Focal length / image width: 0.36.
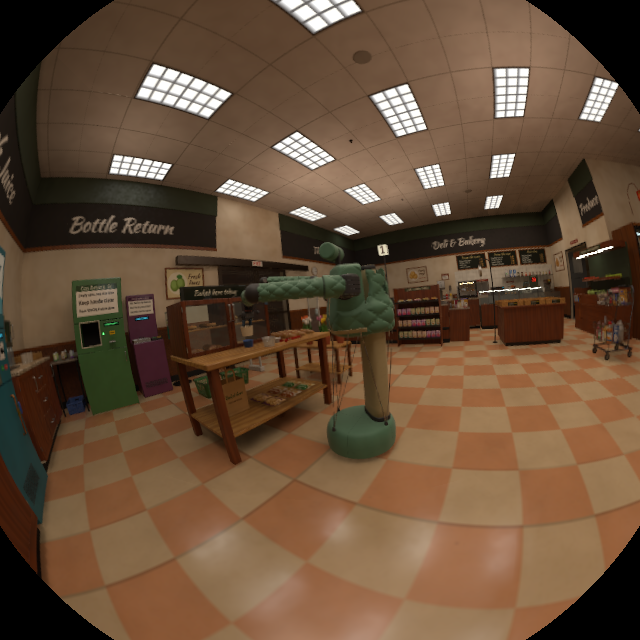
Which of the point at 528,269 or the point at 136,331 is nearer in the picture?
the point at 136,331

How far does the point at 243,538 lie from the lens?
723mm

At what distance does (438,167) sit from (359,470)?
18.477 feet

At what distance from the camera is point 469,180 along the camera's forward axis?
165.89 inches

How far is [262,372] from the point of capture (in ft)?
13.196

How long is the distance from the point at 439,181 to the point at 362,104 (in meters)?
3.329

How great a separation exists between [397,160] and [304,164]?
192.0 centimetres

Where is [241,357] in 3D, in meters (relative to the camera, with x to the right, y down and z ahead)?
(-0.540, 0.258, 1.501)

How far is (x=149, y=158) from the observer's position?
2.415m

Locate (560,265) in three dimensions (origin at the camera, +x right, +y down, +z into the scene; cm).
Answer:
(814.0, -184.5, 451.3)

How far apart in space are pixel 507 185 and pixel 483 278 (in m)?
3.795

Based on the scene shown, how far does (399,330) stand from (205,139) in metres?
5.348

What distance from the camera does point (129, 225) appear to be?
290.3 centimetres

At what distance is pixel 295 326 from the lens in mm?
6571

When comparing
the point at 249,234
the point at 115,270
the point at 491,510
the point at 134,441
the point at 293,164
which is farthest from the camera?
the point at 249,234

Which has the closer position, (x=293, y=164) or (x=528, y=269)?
(x=293, y=164)

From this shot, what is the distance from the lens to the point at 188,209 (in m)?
3.889

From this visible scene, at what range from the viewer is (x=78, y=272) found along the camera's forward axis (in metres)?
2.182

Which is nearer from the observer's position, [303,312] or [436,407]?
[436,407]

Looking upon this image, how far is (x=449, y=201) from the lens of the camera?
565.6 cm

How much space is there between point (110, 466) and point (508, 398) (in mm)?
3694

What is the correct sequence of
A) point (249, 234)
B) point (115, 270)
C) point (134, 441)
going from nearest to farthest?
point (134, 441), point (115, 270), point (249, 234)

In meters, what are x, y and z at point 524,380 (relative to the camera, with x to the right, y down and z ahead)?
(2.413, 0.714, 1.877)
